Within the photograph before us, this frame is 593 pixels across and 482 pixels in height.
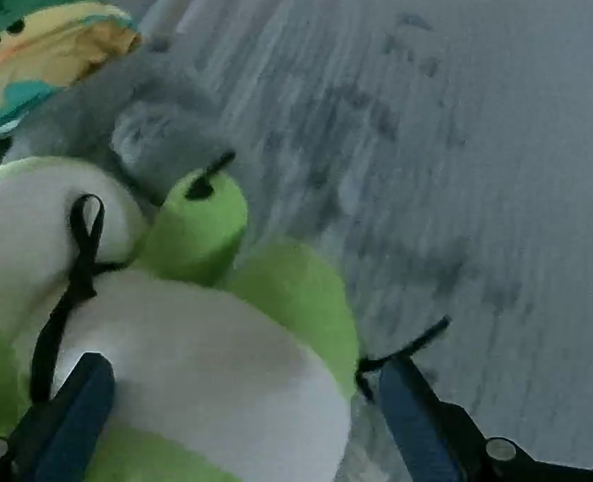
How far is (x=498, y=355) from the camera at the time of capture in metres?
0.203

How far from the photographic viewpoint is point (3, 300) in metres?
0.137

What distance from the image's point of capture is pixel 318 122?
281mm

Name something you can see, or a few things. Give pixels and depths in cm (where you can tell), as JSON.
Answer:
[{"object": "round white table", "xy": [501, 155], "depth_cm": 25.1}, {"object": "dark green frog-hooded duck plush", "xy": [15, 0], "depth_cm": 19.2}, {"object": "grey plush", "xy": [155, 128], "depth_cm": 21.8}, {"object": "white belly", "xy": [226, 367]}]

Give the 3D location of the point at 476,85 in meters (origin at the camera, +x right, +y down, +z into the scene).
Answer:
(0.131, -0.109, 0.278)

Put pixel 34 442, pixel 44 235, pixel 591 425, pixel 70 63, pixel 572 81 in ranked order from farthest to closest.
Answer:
pixel 572 81
pixel 70 63
pixel 591 425
pixel 44 235
pixel 34 442

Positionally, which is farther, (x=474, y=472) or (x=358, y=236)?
(x=358, y=236)

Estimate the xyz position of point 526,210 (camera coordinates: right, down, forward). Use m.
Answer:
(0.138, -0.018, 0.233)

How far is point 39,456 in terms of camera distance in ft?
0.205

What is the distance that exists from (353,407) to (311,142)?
0.163 metres

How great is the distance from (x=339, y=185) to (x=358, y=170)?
0.016 m

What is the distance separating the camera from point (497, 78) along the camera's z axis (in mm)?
278

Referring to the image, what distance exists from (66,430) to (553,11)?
44.2 centimetres

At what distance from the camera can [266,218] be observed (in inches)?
10.04

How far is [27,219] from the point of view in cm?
14.6

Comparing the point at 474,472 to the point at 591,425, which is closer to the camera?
the point at 474,472

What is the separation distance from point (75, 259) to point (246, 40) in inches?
9.82

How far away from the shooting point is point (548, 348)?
19.8cm
